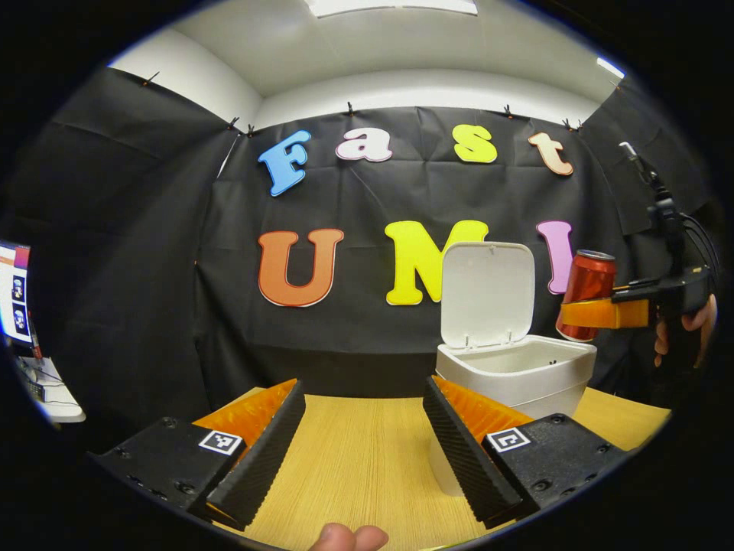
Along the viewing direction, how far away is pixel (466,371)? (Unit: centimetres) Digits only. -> 23.5
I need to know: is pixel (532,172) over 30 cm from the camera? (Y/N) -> Y
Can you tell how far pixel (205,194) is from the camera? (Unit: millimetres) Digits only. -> 756
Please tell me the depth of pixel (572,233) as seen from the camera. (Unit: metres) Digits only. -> 0.662
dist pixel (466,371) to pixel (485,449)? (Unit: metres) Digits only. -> 0.192
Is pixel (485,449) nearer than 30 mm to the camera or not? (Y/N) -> N
